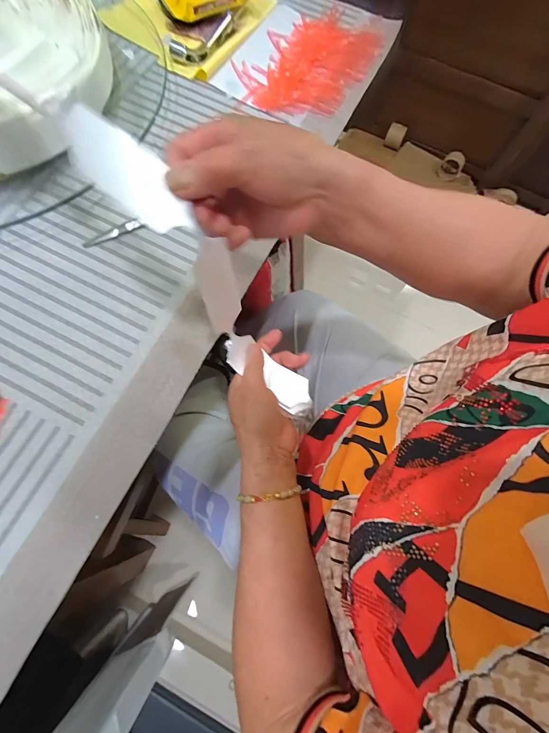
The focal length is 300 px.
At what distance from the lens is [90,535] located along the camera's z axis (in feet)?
0.929

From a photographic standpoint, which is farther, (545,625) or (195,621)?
(195,621)

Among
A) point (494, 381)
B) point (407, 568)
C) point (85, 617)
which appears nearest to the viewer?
point (407, 568)

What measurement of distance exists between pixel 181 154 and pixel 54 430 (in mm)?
271

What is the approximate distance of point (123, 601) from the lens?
2.717ft

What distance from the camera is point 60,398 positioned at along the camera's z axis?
0.300 metres

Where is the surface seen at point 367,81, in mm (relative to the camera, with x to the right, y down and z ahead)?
(139, -426, 447)

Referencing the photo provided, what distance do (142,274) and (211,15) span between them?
438 millimetres

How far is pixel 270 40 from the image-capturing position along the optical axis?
457 mm

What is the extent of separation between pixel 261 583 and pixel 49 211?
0.461 metres

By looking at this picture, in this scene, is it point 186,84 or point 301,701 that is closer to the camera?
point 301,701

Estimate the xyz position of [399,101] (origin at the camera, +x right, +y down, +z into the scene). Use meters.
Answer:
(0.513, -1.083, 1.220)

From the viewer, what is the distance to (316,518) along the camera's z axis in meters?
0.299

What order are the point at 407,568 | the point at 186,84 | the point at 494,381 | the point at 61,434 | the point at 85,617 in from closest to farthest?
the point at 407,568, the point at 494,381, the point at 61,434, the point at 186,84, the point at 85,617

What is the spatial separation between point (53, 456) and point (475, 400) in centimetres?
36.3

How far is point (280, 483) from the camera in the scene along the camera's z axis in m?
0.273

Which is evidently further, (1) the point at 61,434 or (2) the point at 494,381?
(1) the point at 61,434

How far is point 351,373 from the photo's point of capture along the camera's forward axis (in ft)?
1.578

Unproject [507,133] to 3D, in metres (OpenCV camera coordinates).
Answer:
(0.878, -0.874, 1.121)

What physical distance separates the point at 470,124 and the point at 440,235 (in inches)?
55.16

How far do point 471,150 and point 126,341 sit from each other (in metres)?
1.610

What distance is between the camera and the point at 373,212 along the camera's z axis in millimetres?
224

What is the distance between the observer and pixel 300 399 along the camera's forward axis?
320mm
